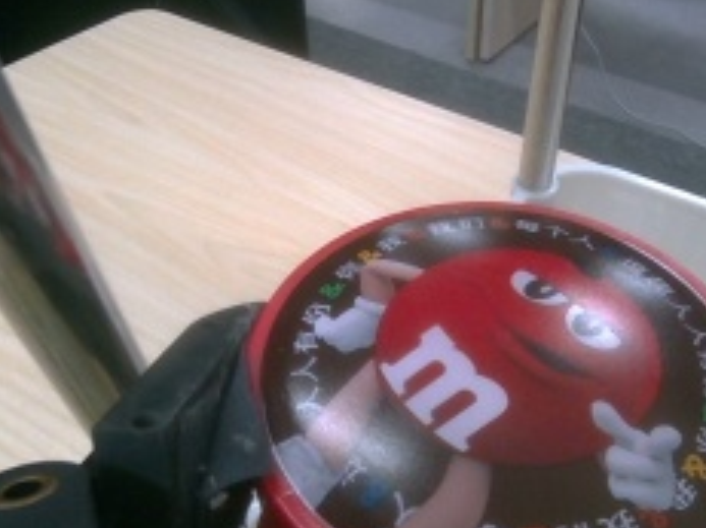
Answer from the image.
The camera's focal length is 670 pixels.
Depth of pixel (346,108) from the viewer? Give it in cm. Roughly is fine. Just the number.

41

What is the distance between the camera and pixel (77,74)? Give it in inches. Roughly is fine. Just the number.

18

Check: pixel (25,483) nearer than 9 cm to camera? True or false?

true

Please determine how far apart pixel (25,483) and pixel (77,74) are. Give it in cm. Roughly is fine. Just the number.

43

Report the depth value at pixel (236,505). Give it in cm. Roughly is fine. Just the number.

8

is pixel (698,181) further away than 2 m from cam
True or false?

false

